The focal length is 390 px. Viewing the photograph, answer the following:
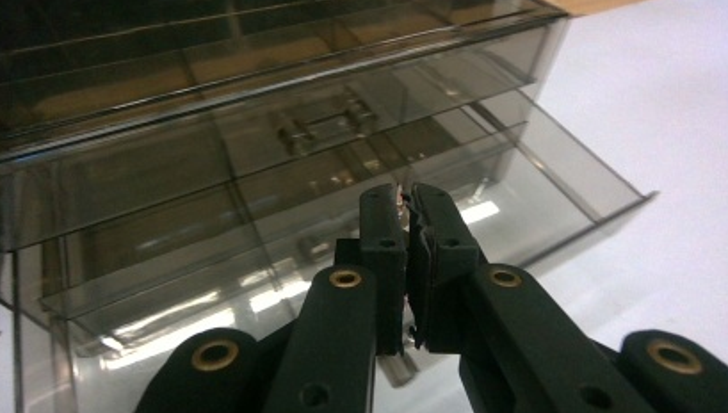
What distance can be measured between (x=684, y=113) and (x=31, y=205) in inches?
15.76

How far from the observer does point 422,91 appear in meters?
0.156

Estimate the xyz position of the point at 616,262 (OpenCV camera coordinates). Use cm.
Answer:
(13.7, 3.0, 20.8)

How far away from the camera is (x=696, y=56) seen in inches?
13.99

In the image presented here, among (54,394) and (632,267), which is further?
(632,267)

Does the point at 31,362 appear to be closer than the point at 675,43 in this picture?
Yes

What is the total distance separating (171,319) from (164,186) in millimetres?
79

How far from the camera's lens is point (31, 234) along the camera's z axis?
118 mm

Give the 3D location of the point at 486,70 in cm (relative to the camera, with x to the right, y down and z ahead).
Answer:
(5.3, -5.9, 16.6)

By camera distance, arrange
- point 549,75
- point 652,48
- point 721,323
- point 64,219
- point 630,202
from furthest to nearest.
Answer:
point 652,48 → point 549,75 → point 630,202 → point 721,323 → point 64,219

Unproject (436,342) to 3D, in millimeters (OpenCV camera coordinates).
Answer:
(15, 29, 82)

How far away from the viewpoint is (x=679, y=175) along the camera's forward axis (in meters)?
0.253

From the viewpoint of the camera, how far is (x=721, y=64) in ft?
1.140

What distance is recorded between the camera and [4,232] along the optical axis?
11.4 cm

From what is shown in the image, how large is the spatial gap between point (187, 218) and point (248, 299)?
0.063 m

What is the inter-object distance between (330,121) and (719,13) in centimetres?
51.9

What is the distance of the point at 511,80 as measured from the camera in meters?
0.179

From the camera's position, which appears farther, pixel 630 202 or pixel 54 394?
pixel 630 202

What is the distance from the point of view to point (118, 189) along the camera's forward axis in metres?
0.121

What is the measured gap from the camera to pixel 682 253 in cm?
21.3

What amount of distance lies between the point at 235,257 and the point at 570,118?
0.256 meters

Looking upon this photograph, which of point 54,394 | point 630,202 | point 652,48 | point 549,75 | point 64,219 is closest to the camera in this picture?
point 64,219

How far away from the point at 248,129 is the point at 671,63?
399mm
